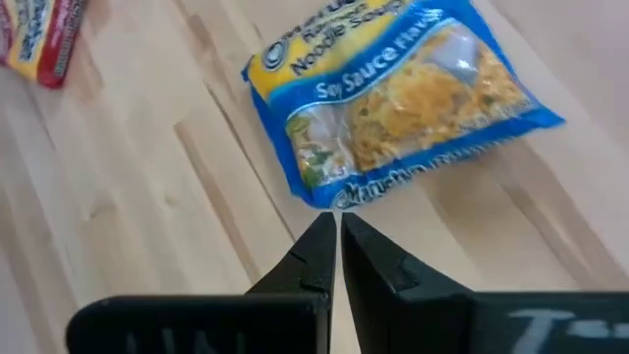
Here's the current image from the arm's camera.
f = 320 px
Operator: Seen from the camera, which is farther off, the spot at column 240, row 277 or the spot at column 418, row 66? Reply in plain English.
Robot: Of the two, the spot at column 240, row 277 and the spot at column 418, row 66, the farther is the spot at column 240, row 277.
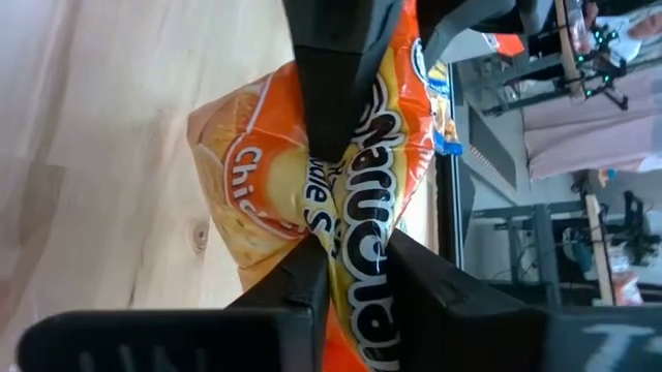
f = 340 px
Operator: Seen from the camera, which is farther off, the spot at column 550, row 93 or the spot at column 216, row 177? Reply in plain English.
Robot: Of the two, the spot at column 550, row 93 and the spot at column 216, row 177, the farther is the spot at column 550, row 93.
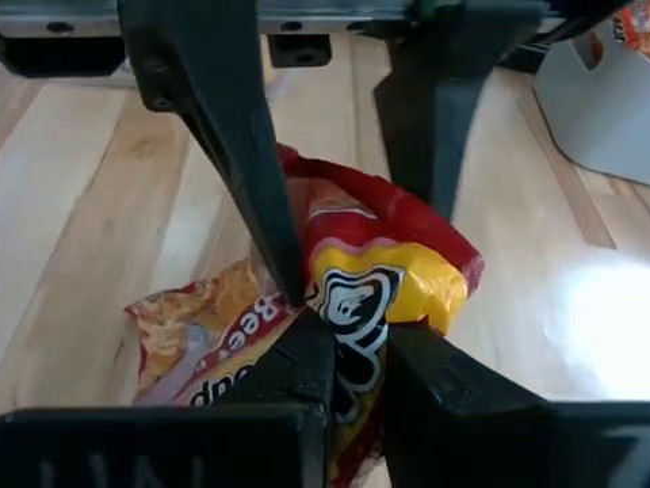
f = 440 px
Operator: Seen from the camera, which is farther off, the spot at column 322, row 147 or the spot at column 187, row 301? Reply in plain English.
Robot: Of the two, the spot at column 322, row 147 and the spot at column 187, row 301, the farther is the spot at column 322, row 147.
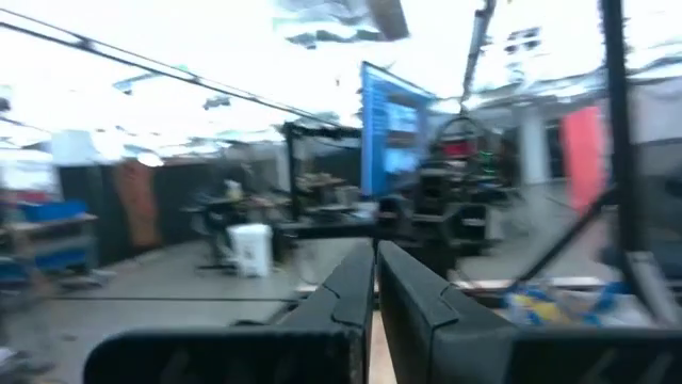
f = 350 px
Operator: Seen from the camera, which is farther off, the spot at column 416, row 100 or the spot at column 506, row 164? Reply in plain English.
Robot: Of the two, the spot at column 416, row 100 and the spot at column 506, row 164, the farther is the spot at column 506, row 164.
